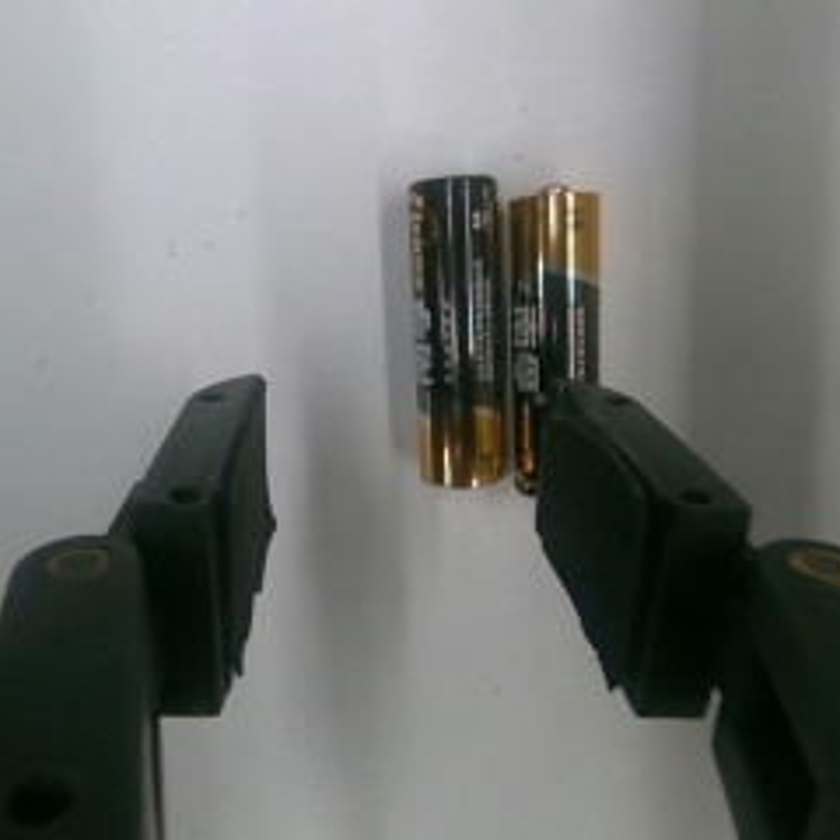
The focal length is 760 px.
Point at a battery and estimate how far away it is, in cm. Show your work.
Position in the image: (453, 201)
Edge pixels: (454, 176), (465, 484)
Size in pixels = sqrt((465 - 454)**2 + (484 - 176)**2) = 308 px
Real size ~ 4.8 cm
Depth = focal length * real size / size in pixels = 760 * 4.8 / 308 = 11.8 cm
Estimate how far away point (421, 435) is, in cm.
12.6
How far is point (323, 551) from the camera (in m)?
0.138
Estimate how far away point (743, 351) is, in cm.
13.3
